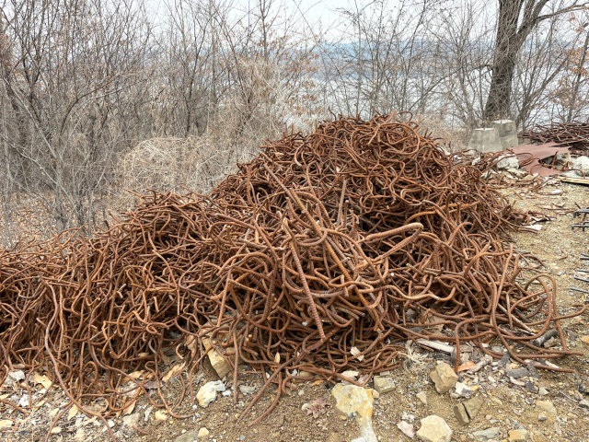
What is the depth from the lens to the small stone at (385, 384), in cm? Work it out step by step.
Opposite edges: (373, 385), (395, 385)
True span across the view ≈ 10.1 cm
Span in the image = 395 - 373 = 22 px
Focal length ≈ 400 px
Distance = focal length * true span / span in the image = 400 * 10.1 / 22 = 183.6 cm
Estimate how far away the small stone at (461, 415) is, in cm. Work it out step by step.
Opposite edges: (456, 404), (465, 424)
True span across the view ≈ 9.4 cm
Span in the image = sqrt((465 - 456)^2 + (424 - 404)^2) = 22 px
Distance = focal length * true span / span in the image = 400 * 9.4 / 22 = 170.9 cm
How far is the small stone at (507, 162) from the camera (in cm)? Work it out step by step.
Opposite edges: (496, 162), (518, 162)
True span across the view ≈ 28.3 cm
Span in the image = 518 - 496 = 22 px
Distance = focal length * true span / span in the image = 400 * 28.3 / 22 = 514.5 cm
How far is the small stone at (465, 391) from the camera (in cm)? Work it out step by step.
Opposite edges: (454, 387), (478, 387)
True span across the view ≈ 10.3 cm
Span in the image = 478 - 454 = 24 px
Distance = focal length * true span / span in the image = 400 * 10.3 / 24 = 171.7 cm
